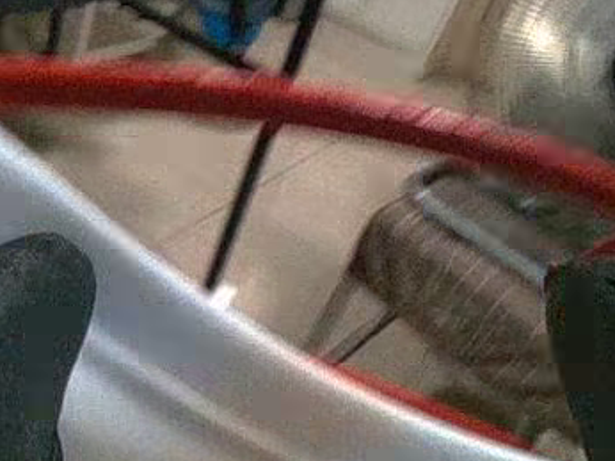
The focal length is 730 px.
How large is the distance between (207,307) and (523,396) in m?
0.964

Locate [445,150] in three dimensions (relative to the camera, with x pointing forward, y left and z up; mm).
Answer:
(113, -21, 12)

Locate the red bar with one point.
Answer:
(271, 105)

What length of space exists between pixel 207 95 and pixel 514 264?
96.7 centimetres

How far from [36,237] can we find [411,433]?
6.8cm

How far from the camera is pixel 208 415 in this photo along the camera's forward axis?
0.380ft

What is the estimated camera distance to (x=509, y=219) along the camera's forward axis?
45.23 inches

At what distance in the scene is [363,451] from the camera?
0.119 meters

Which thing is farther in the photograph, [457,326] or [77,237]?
[457,326]

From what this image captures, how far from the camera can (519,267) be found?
1.017 metres

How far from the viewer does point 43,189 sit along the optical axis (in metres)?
0.101

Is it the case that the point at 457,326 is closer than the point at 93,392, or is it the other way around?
the point at 93,392

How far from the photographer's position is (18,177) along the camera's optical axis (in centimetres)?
10.0

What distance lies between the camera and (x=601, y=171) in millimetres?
119

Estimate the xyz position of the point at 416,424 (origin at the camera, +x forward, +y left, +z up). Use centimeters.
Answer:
(12.0, -1.8, -3.2)

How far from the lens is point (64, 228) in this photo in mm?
103

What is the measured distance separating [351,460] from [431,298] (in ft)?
3.019
